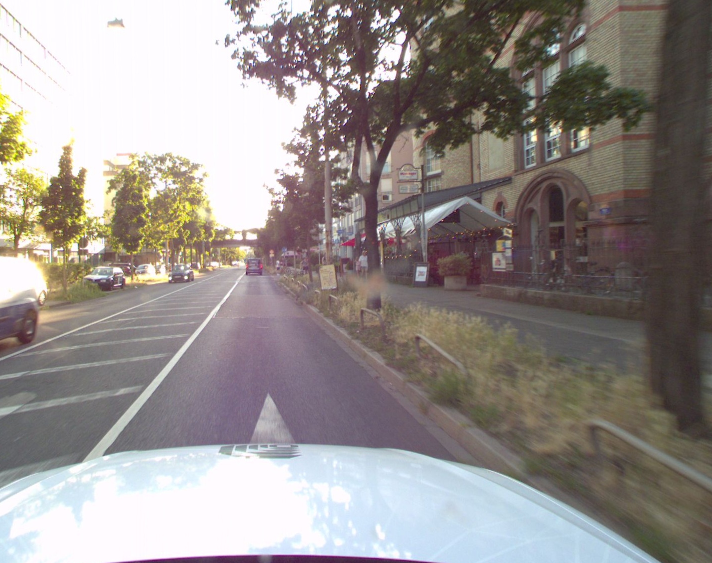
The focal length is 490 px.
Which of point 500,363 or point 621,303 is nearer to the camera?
point 500,363

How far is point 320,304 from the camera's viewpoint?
1546cm

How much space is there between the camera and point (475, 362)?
5643 millimetres

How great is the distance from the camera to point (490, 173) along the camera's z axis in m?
23.4

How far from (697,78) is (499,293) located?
11.1 metres

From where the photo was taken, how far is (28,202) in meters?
37.2

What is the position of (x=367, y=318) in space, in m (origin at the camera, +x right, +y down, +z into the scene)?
(0.13, 0.78, 10.62)

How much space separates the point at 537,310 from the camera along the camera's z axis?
1163cm

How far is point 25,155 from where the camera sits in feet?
43.6

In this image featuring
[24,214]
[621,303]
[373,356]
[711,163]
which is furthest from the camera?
[24,214]

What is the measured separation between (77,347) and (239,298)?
12.0 meters

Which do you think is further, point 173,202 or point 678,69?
point 173,202

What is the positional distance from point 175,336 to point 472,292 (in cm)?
1013

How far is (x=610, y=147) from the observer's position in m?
16.3

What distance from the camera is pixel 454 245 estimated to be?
30.1 meters

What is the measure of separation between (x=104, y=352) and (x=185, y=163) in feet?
148

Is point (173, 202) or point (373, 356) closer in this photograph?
point (373, 356)

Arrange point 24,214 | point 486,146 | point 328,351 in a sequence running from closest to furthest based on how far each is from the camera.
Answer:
point 328,351, point 486,146, point 24,214

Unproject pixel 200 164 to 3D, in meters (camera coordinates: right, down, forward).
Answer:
(-17.08, -12.53, 50.35)

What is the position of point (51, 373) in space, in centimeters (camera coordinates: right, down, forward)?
(-420, 127, 605)

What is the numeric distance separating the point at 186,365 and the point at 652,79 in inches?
240

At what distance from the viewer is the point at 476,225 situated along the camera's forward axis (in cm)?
2399

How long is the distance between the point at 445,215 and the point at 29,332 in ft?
51.8
